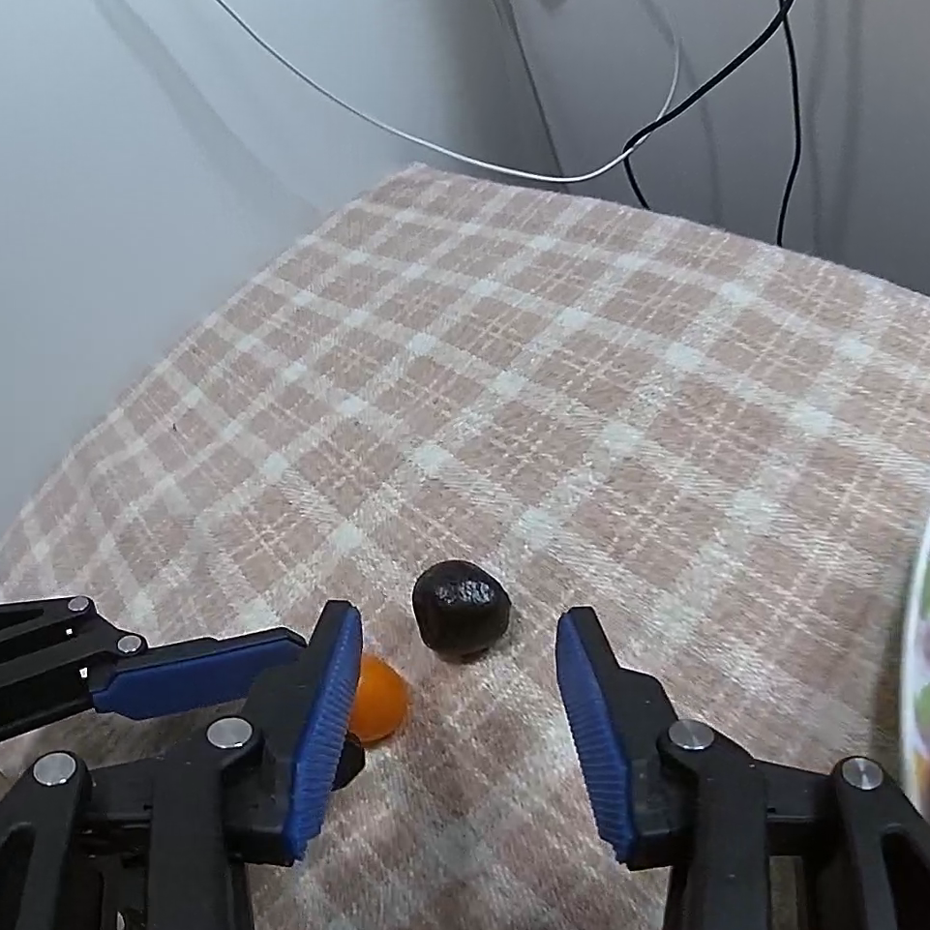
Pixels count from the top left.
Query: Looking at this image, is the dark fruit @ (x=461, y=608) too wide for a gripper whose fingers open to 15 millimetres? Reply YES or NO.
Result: YES
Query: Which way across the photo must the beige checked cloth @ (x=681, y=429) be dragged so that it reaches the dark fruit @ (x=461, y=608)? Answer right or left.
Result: left
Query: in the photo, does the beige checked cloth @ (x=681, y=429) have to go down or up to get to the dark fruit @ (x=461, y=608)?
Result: down
